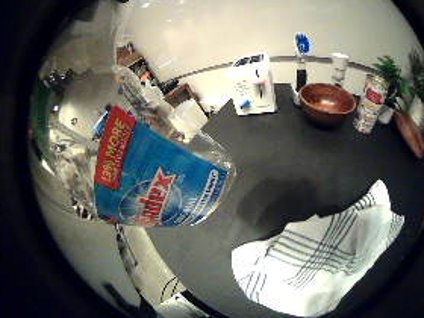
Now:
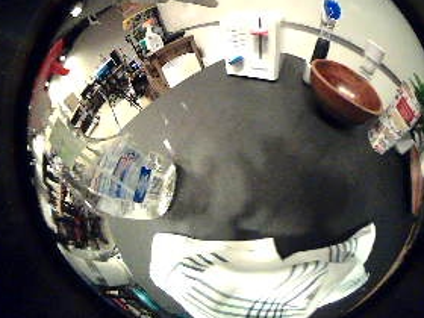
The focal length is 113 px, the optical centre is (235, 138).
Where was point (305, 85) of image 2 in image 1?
[296, 107]
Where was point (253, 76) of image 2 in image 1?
[258, 112]
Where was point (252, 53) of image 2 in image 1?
[254, 96]
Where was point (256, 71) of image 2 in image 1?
[260, 108]
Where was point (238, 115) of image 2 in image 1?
[260, 144]
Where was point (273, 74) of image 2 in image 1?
[273, 108]
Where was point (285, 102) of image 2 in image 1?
[287, 125]
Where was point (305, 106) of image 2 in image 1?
[302, 124]
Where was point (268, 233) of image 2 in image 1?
[310, 211]
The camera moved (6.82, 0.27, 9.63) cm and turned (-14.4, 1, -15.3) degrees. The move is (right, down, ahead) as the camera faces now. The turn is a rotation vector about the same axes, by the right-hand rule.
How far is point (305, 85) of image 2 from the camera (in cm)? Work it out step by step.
Same point in image 1: (296, 107)
Lens distortion: too large to triangulate
Estimated depth ≈ 28.3 cm
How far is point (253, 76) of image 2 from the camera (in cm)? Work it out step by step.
Same point in image 1: (258, 112)
Lens distortion: too large to triangulate
Estimated depth ≈ 30.8 cm
